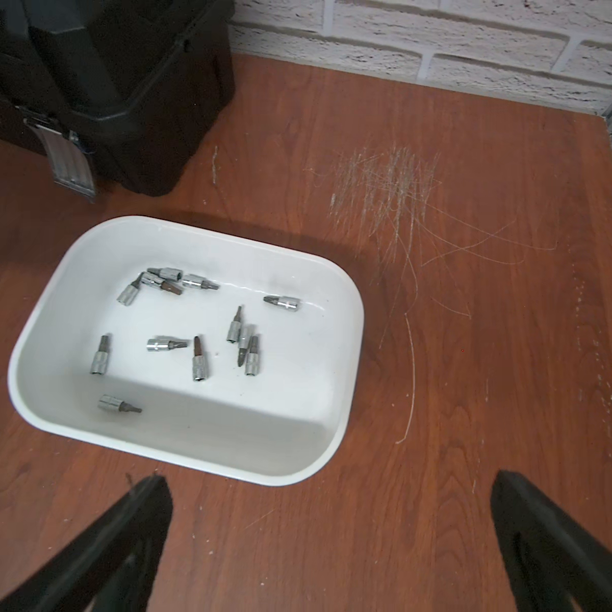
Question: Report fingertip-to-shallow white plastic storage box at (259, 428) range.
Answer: 22 cm

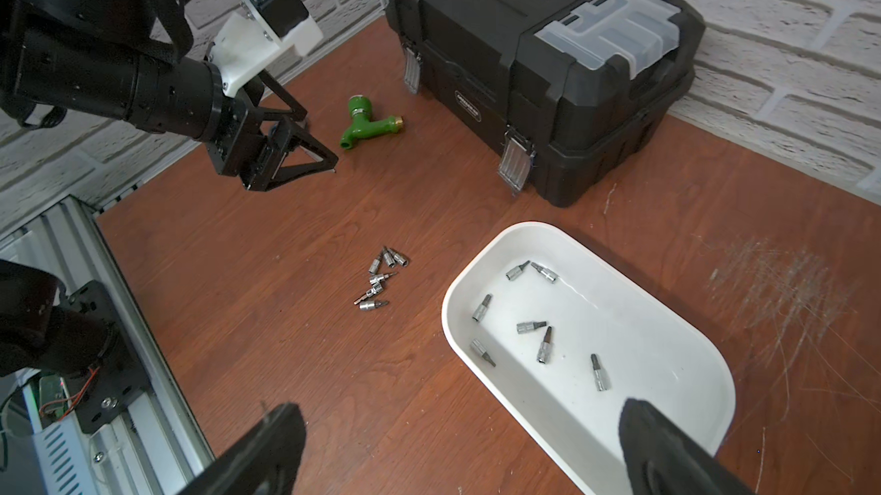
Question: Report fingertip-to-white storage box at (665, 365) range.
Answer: 34 cm

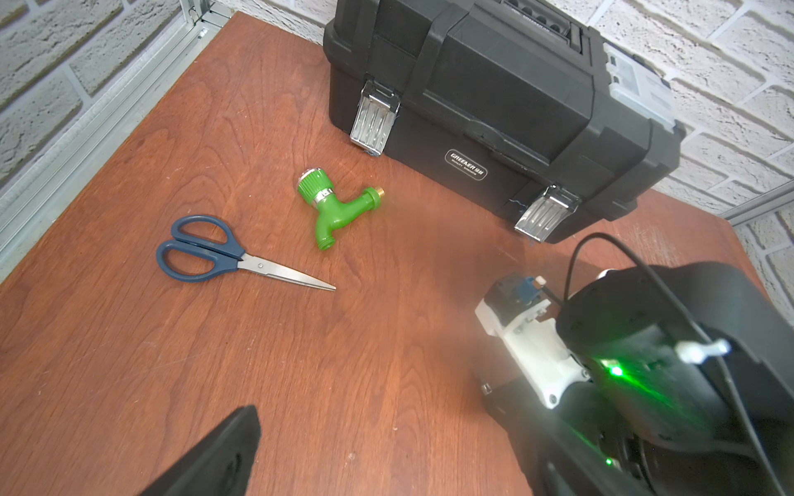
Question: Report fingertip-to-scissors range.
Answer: 25 cm

